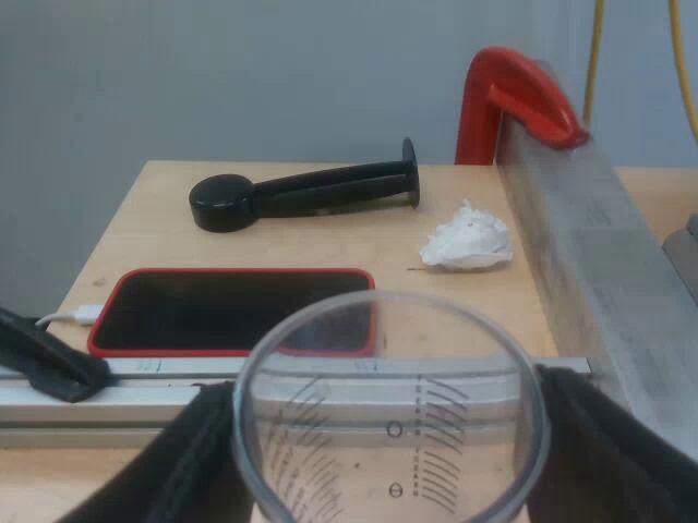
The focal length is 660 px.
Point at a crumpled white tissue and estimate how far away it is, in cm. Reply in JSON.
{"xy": [469, 238], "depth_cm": 39.0}
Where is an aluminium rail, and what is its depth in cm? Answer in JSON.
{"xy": [142, 382], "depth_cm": 29.8}
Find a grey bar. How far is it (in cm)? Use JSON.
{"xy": [600, 252], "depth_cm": 33.9}
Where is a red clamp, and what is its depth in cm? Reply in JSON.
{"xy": [507, 98], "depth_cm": 46.2}
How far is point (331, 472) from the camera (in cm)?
15.0
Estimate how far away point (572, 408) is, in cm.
9.8
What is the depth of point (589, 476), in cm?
8.3
